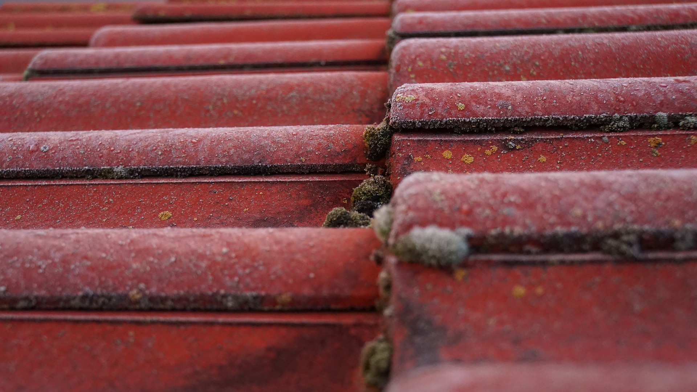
Guess the length of the grey lichen crust @ (433, 246).
around 2.1 inches
For this image, determine the depth of the green moss clump @ (376, 363).
around 15.5 inches
What gripper opening do I need for the green moss clump @ (376, 363)?
around 0.8 inches
How long is the green moss clump @ (376, 363), measured along its longest visible side?
around 1.4 inches
